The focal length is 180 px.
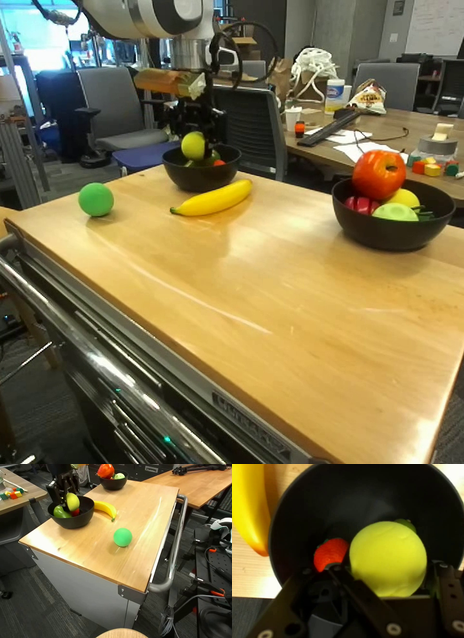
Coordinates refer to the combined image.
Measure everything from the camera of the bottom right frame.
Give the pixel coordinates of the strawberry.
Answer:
[331,553]

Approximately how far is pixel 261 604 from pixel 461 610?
4.329 ft

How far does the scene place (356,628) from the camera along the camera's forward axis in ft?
0.247

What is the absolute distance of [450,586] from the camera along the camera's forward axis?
0.305 feet

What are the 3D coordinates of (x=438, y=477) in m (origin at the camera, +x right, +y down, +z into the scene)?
(0.082, -0.067, 0.159)

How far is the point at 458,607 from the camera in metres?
0.077

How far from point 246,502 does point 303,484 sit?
8.4 centimetres

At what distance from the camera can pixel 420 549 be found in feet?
0.406

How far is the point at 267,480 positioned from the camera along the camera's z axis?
236mm

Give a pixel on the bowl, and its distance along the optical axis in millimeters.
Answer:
[354, 493], 221 millimeters

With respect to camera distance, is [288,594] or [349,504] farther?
[349,504]

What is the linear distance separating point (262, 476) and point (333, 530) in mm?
105

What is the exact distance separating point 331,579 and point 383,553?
41mm

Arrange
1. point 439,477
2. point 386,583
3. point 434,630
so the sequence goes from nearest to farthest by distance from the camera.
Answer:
point 434,630, point 386,583, point 439,477

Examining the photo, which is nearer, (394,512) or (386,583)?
(386,583)

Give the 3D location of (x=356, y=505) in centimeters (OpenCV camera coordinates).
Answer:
(1.2, -6.1, 23.3)

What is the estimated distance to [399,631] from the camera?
2.58 inches

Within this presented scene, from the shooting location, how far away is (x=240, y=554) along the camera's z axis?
28.1cm

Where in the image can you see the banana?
[244,505]

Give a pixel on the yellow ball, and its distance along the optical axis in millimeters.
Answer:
(388, 557), 122 millimeters

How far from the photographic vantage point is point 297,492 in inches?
6.71
